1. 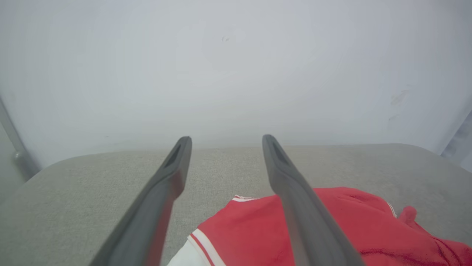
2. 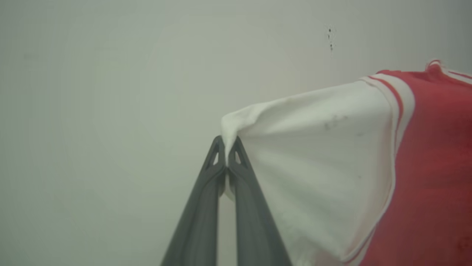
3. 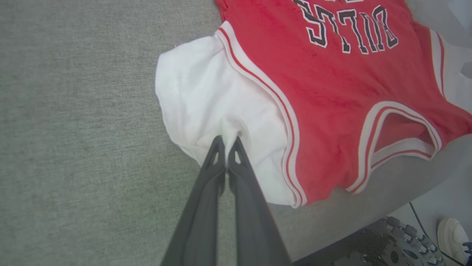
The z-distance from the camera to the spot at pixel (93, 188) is 116 millimeters.
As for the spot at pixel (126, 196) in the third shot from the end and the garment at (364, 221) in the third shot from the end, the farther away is the spot at pixel (126, 196) in the third shot from the end.
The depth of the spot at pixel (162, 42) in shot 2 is 370 millimeters.
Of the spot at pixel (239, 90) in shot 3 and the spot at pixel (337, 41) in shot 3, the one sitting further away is the spot at pixel (337, 41) in shot 3.
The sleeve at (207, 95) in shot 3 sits 141 millimeters from the camera.
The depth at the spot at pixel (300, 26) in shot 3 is 189 millimeters.
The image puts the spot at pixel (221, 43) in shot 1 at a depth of 519 millimeters.
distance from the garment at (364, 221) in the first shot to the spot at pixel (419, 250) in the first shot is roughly 59 millimeters
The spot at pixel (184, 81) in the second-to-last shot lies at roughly 400 millimeters from the camera.
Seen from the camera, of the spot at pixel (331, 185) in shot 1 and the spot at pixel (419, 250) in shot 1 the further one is the spot at pixel (331, 185) in shot 1.
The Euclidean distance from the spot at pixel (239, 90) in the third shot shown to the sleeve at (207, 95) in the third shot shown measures 28 millimeters.
